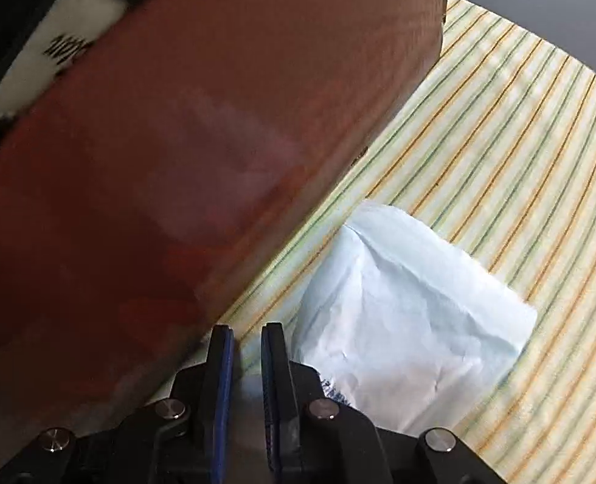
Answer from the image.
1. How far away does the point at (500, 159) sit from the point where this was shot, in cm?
13 centimetres.
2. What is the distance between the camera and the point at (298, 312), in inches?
Estimated at 5 inches.
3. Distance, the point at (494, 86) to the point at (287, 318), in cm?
~13 centimetres
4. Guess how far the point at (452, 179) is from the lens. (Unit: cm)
Looks like 13 centimetres.
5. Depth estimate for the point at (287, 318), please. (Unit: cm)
The depth is 12 centimetres.
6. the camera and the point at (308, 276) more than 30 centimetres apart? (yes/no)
No.
